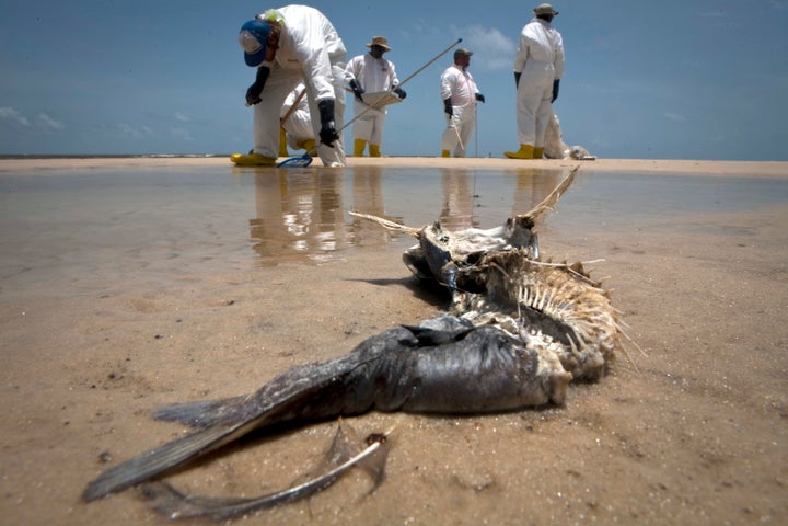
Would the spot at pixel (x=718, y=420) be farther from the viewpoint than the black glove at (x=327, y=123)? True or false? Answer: false
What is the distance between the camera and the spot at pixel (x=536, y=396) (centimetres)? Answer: about 114.2 cm
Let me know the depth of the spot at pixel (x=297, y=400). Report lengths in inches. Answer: about 43.0 in
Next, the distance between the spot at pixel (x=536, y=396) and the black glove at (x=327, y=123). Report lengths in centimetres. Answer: about 346.0 cm
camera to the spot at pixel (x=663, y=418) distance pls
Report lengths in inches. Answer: about 44.5 in
